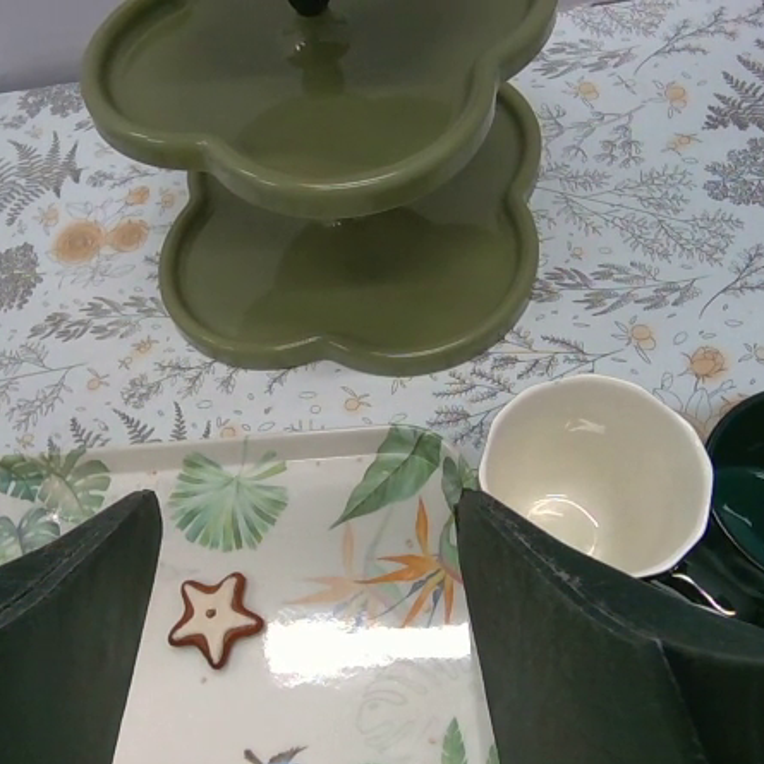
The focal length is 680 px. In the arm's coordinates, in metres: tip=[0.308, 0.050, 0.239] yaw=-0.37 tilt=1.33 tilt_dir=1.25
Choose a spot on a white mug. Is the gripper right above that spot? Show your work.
White mug: pixel (593, 459)
Going straight down, the gripper lands at: (399, 642)
Offset right in the image ≈ 0.092 m
Offset up in the image ≈ 0.059 m
Image right, in the arm's axes = (cos(yaw), sin(yaw)) = (cos(-0.37), sin(-0.37)) = (0.932, -0.362)
Image up, in the arm's axes = (-sin(yaw), cos(yaw)) = (0.362, 0.932)
Move = offset right · image right + offset up · image up = 0.092 · (0.932, -0.362) + 0.059 · (0.362, 0.932) = (0.107, 0.022) m
Target = tip + move = (0.308, 0.050) + (0.107, 0.022) = (0.415, 0.072) m
Length of the move = √(0.107² + 0.022²) = 0.109 m
Lined up (within 0.02 m)? 0.109 ≥ 0.02, so no
